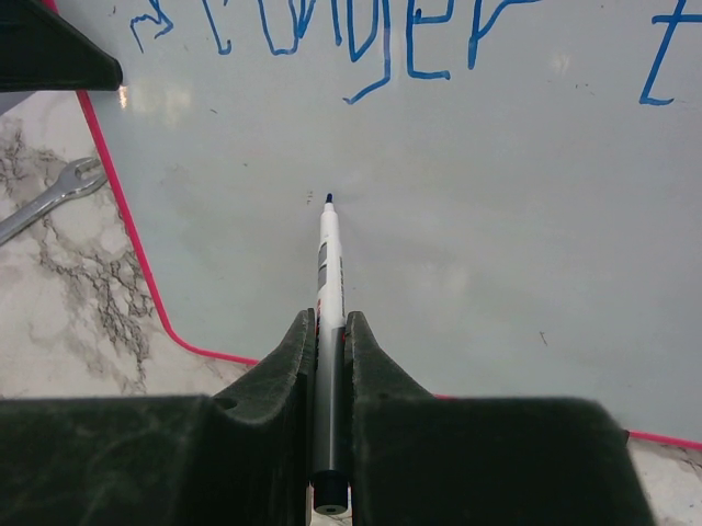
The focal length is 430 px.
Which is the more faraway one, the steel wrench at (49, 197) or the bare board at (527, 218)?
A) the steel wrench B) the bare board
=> A
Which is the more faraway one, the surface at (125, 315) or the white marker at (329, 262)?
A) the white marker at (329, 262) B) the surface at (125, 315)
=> B
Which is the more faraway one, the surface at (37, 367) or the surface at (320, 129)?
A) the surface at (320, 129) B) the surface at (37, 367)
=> B
